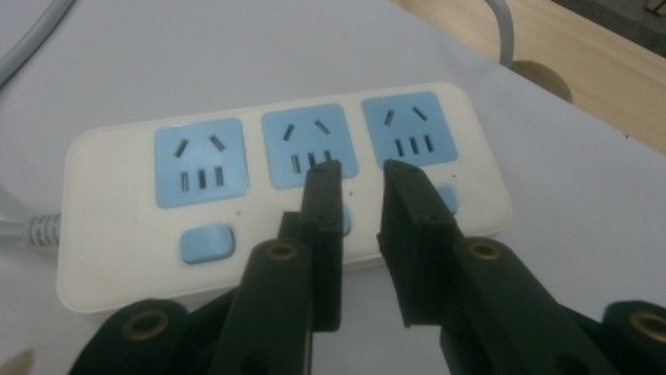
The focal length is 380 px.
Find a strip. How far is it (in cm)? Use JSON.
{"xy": [252, 193], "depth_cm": 14.0}
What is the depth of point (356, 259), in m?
0.134
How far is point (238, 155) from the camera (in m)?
0.145
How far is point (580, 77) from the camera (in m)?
0.242
